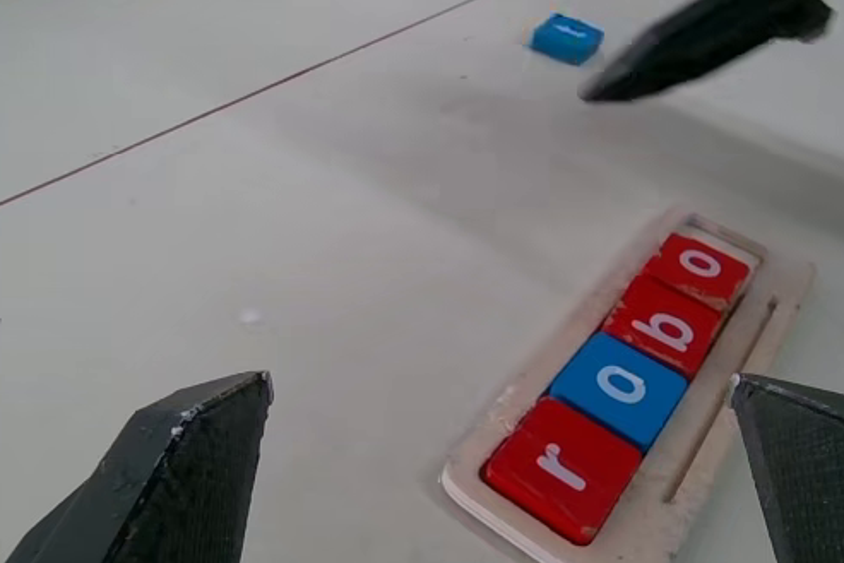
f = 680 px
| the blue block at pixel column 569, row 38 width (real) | 3.5 cm |
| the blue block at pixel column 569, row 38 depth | 34.9 cm |
